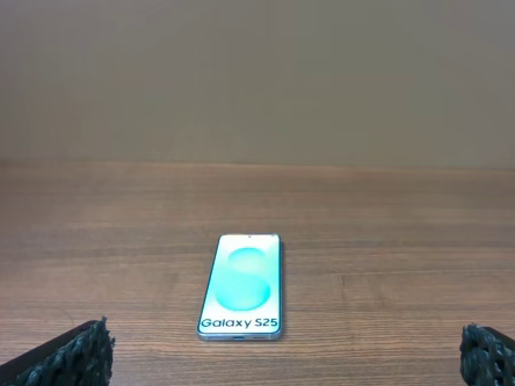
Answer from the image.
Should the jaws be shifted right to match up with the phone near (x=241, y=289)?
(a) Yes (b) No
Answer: b
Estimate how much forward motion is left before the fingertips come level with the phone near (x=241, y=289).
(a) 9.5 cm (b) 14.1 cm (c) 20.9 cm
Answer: c
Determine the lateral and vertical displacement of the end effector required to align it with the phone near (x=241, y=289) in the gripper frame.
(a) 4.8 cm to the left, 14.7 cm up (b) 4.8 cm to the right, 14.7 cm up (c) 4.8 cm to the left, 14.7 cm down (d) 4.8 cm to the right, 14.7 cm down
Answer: c
